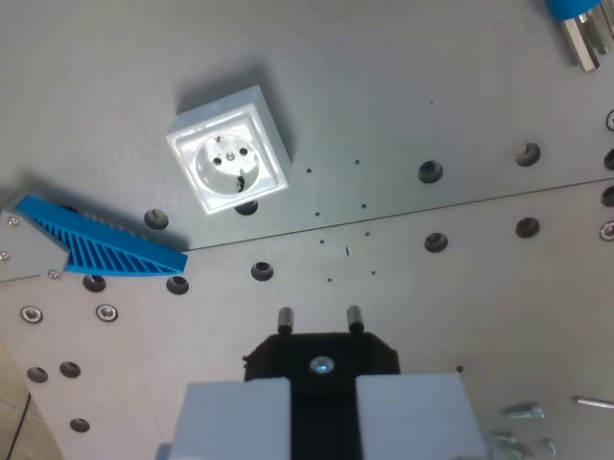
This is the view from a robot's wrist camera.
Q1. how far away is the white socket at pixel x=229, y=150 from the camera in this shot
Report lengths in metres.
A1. Roughly 0.388 m

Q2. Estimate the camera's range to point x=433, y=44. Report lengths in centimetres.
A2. Roughly 39.2 cm

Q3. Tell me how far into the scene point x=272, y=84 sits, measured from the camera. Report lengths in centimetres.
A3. Roughly 40.2 cm

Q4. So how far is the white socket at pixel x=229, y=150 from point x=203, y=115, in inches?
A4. Roughly 1.1 in

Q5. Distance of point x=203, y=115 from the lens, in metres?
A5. Roughly 0.380 m

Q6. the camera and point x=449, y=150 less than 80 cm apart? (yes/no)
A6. Yes

